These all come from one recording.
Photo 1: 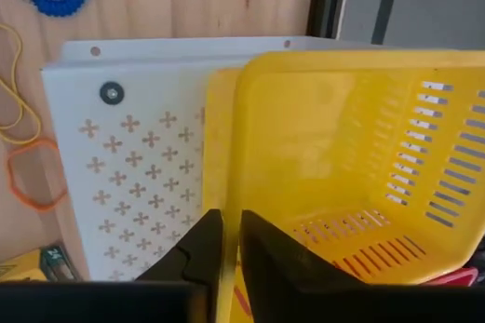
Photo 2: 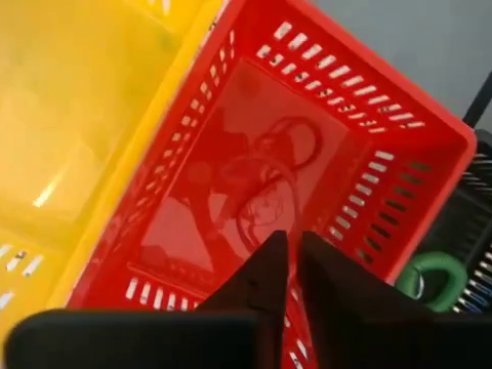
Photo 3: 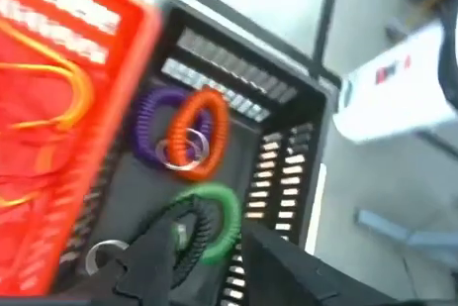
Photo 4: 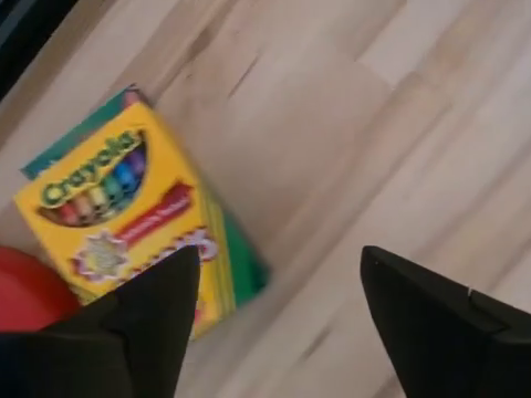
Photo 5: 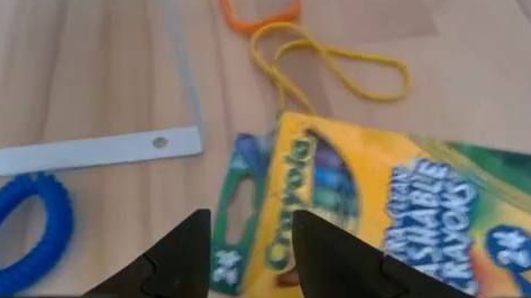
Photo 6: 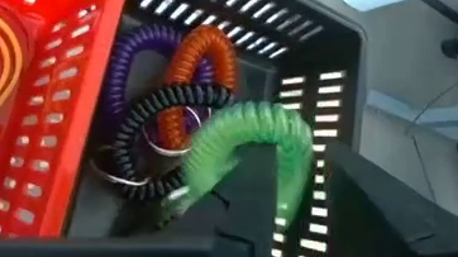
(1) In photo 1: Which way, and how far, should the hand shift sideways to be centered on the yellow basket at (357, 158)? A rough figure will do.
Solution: That's 85 mm to the right.
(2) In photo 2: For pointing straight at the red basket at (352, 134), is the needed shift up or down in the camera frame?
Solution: Move the hand up.
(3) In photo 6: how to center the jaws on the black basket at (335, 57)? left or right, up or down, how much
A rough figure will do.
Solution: That's 20 mm to the right and 1 mm up.
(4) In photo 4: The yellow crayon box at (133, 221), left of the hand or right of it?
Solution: The answer is left.
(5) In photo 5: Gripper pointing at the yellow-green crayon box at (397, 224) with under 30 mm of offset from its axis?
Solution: No.
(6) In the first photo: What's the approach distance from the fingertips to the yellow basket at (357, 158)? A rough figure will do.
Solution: Around 85 mm to go.
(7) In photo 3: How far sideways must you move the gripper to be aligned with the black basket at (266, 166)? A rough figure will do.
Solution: I'd say 43 mm to the right.
